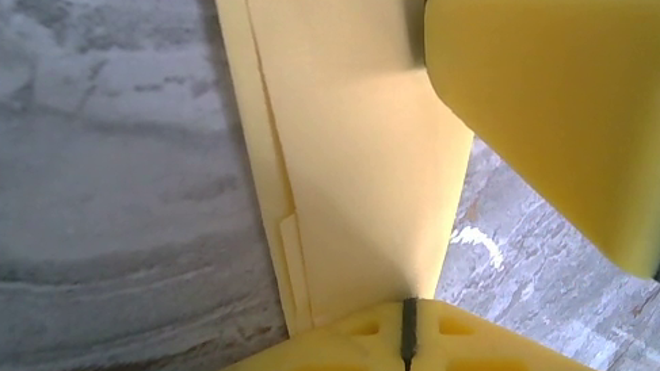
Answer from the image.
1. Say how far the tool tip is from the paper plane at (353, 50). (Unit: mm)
52
